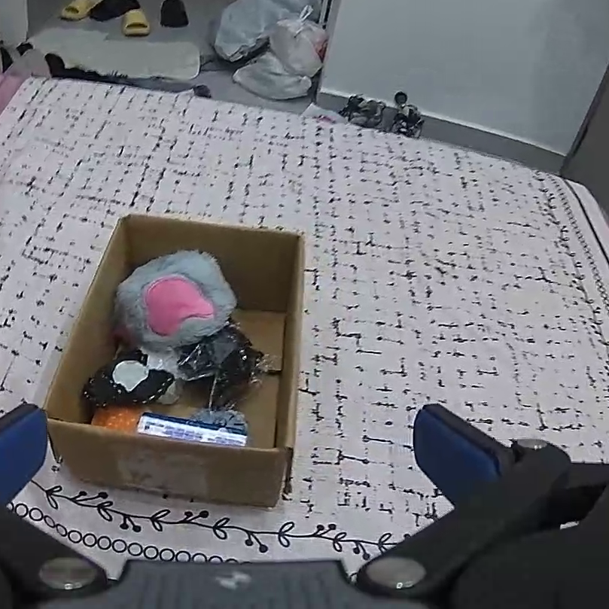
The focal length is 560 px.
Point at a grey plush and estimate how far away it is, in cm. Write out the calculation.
Location: (196, 266)
Opposite edges: (119, 327), (223, 277)
Size in pixels = √((223 - 119)² + (327 - 277)²) = 115 px
Actual size ≈ 8.9 cm
Depth = focal length × actual size / size in pixels = 560 × 8.9 / 115 = 43.3 cm
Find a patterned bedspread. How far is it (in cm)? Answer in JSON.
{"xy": [472, 284], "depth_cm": 59.0}
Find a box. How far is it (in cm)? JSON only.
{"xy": [263, 263], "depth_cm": 46.7}
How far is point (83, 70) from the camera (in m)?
1.642
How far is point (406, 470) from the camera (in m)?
0.412
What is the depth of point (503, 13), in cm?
139.2
